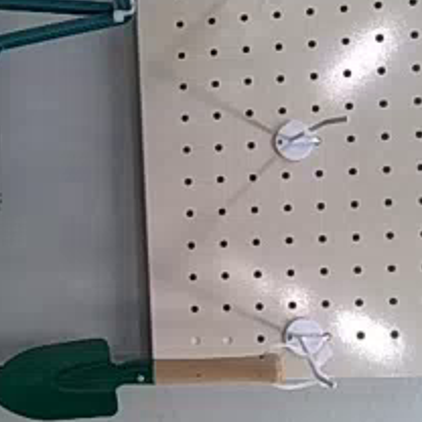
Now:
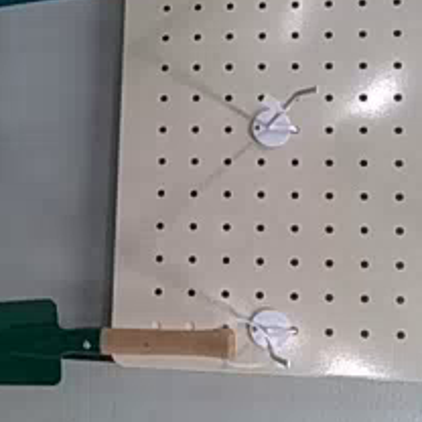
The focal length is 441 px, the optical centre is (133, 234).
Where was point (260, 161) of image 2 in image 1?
[285, 174]
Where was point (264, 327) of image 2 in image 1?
[299, 335]
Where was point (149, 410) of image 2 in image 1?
[192, 417]
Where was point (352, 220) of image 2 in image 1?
[377, 226]
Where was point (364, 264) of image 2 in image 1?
[391, 268]
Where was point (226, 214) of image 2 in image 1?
[255, 229]
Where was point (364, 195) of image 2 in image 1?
[388, 201]
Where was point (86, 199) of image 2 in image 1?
[114, 221]
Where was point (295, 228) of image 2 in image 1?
[322, 238]
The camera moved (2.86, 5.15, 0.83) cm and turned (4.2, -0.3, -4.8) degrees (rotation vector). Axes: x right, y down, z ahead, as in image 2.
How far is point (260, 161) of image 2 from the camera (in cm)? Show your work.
Same point in image 1: (285, 174)
Lens distortion: small
With the camera's turn undone = (285, 174) rotated by (-4.2, 0.3, 4.8) degrees = (290, 219)
Parallax in y = 219 − 161 = 58 px
Pixels from centre = 219 − 234 = -15 px
Depth = (focal length × move down − pixels from centre × move ahead) / parallax = (441 × 5.15 − (-15) × 0.83) / 58 = (2271.15 − (-12.45)) / 58 = 2283.6 / 58 = 39.4 cm
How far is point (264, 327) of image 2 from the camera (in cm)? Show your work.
Same point in image 1: (299, 335)
Lens distortion: small
With the camera's turn undone = (299, 335) rotated by (-4.2, 0.3, 4.8) degrees = (295, 384)
Parallax in y = 384 − 327 = 57 px
Pixels from centre = 384 − 234 = 150 px
Depth = (focal length × move down − pixels from centre × move ahead) / parallax = (441 × 5.15 − 150 × 0.83) / 57 = (2271.15 − 124.5) / 57 = 2146.65 / 57 = 37.7 cm
